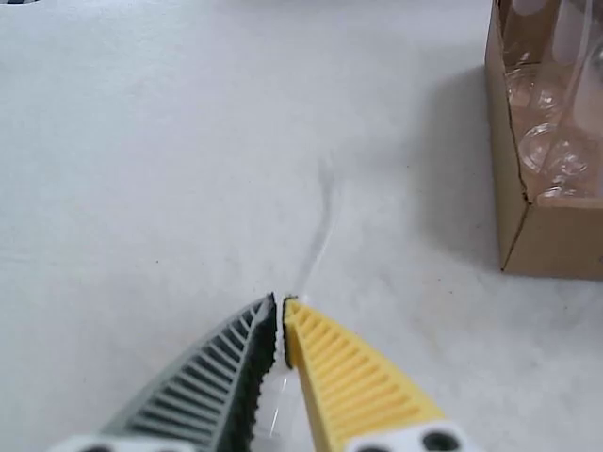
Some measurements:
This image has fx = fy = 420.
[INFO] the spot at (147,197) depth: 0.27 m.
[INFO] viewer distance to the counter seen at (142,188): 0.28 m.
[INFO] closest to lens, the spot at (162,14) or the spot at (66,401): The spot at (66,401).
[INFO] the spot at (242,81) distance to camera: 0.32 m.
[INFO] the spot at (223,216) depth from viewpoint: 0.25 m.
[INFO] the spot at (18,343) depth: 0.23 m.
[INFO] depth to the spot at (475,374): 0.17 m.
